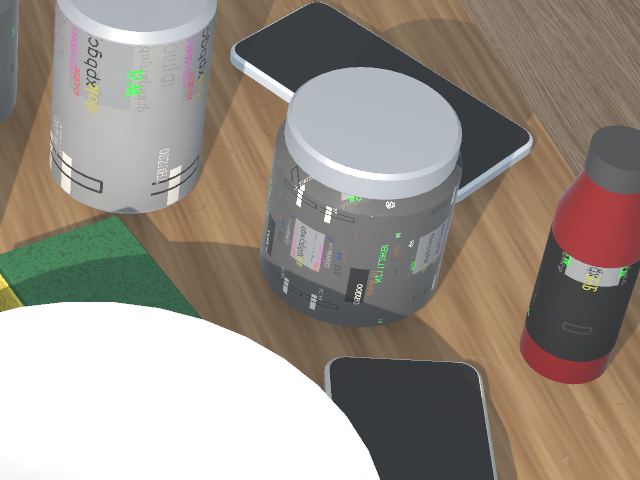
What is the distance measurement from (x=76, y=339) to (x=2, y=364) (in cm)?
2.9

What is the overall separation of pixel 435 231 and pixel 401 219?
0.090ft

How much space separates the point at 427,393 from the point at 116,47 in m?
0.208

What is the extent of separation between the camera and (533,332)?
34.52 inches

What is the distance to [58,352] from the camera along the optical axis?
0.732 m

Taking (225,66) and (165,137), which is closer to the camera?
(165,137)

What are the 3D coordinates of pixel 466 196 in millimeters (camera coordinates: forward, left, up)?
(968, -74, 22)

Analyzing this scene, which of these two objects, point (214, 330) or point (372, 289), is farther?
point (372, 289)

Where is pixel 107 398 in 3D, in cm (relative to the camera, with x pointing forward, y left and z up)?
(75.2, 8.3, -6.2)

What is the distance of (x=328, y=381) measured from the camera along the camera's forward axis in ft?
2.802

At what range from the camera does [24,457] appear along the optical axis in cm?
76.5

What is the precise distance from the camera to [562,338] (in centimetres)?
86.5

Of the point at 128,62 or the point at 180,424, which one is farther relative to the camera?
the point at 128,62

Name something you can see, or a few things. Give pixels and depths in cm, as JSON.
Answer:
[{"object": "jar", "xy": [361, 197], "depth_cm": 83.6}]

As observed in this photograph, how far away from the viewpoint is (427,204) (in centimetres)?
84.6

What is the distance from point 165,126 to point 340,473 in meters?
0.249

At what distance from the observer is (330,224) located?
0.845 meters

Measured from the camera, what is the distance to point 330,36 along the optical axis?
104.3 centimetres
